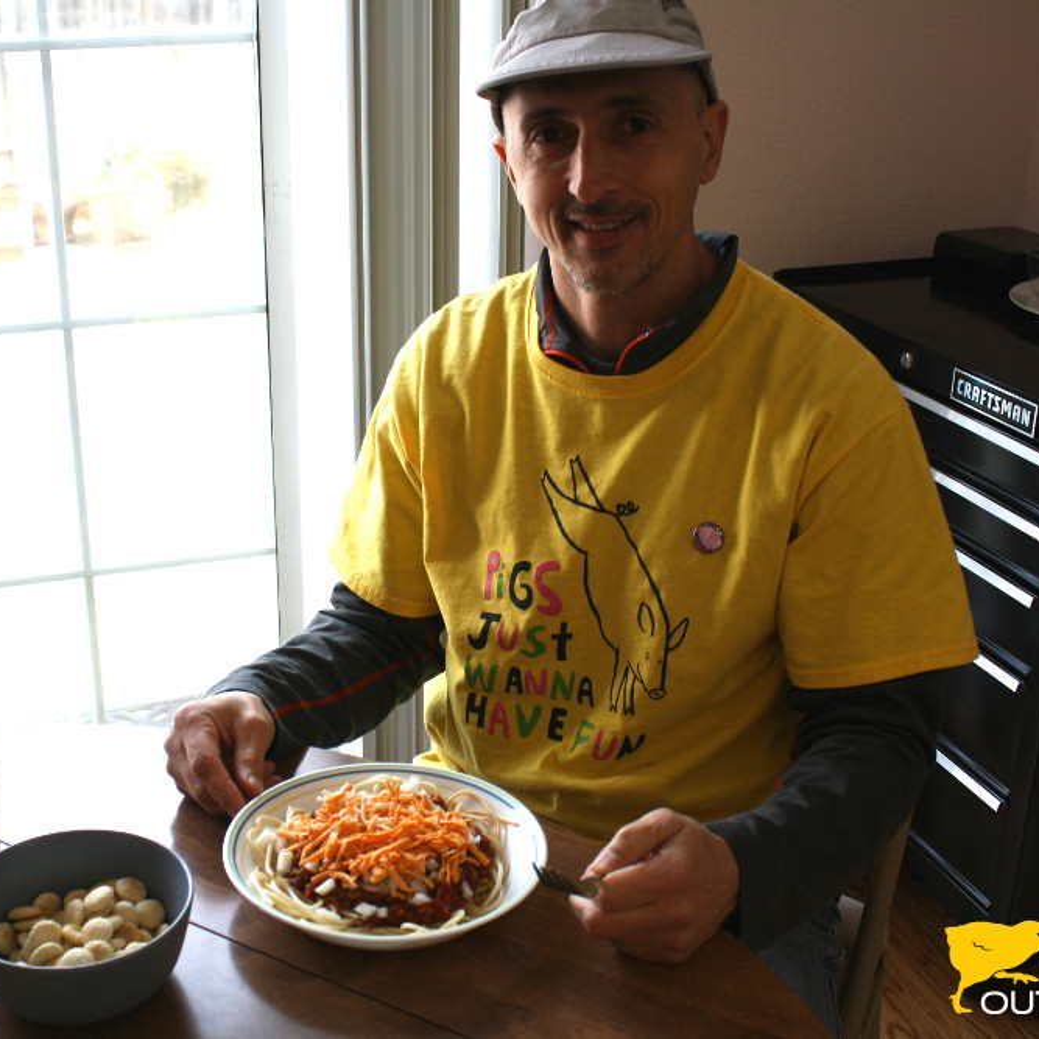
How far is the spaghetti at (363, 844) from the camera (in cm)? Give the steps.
Opposite edges: (247, 837), (502, 872)
Real span ≈ 20.4 cm
Span in the image = √((502 − 247)² + (872 − 837)²) = 257 px
Focal length ≈ 1300 px
Distance from the camera = focal length × real span / span in the image = 1300 × 20.4 / 257 = 103.2 cm
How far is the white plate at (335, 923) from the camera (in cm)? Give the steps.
Opposite edges: (222, 855), (546, 855)
Real span ≈ 27.0 cm
Span in the image = 546 − 222 = 324 px
Distance from the camera = focal length × real span / span in the image = 1300 × 27.0 / 324 = 108.3 cm
